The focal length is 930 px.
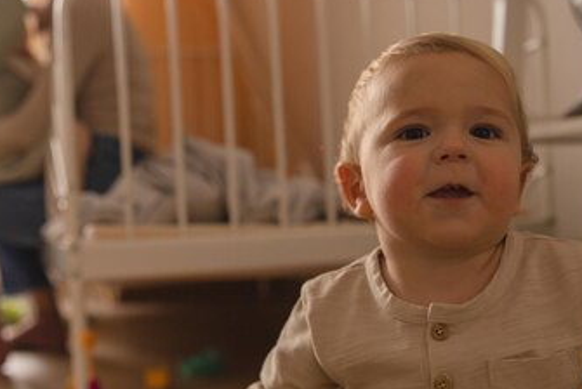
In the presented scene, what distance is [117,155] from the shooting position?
5.98ft

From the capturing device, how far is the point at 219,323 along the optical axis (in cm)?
256

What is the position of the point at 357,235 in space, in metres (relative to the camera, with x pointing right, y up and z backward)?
(0.12, -0.07, -1.63)

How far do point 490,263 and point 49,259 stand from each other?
1777 mm

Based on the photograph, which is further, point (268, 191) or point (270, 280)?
point (270, 280)

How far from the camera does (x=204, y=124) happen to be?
9.13ft

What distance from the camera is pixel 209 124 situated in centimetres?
278

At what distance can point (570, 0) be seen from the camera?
190 centimetres

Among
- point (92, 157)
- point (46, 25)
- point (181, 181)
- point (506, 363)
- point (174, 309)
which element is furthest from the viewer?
point (174, 309)

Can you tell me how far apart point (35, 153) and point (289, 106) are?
2.16ft

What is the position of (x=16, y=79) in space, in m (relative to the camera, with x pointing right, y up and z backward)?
(-0.64, 0.27, -2.20)

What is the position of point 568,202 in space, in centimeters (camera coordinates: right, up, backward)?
(58, -2, -194)

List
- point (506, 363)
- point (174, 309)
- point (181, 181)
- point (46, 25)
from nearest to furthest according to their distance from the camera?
1. point (506, 363)
2. point (181, 181)
3. point (46, 25)
4. point (174, 309)

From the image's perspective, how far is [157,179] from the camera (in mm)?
1621

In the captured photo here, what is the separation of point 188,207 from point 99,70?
17.8 inches

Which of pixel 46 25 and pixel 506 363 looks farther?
pixel 46 25

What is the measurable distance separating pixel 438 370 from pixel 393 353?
40mm

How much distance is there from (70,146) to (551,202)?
987 mm

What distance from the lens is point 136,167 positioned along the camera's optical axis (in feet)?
5.53

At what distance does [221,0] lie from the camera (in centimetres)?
155

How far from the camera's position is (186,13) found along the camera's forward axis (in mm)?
2766

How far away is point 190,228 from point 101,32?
0.53 m

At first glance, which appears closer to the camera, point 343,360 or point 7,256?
point 343,360
